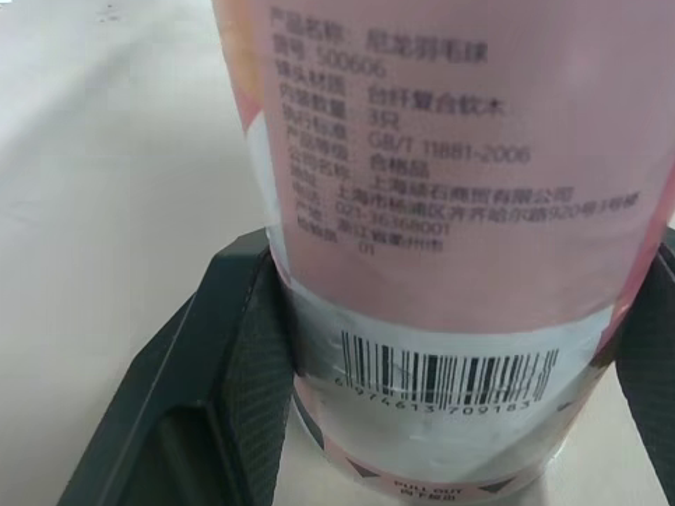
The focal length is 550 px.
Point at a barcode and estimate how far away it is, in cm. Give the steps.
Pixel: (446, 382)
Edges: (344, 365), (547, 383)
Size in pixels = √((547 − 344)² + (383 − 365)²) = 204 px
Physical size ≈ 2.5 cm
Distance = focal length × physical size ÷ size in pixels = 550 × 2.5 ÷ 204 = 6.7 cm
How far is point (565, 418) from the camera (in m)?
0.081
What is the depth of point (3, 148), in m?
0.163
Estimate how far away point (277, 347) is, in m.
0.076
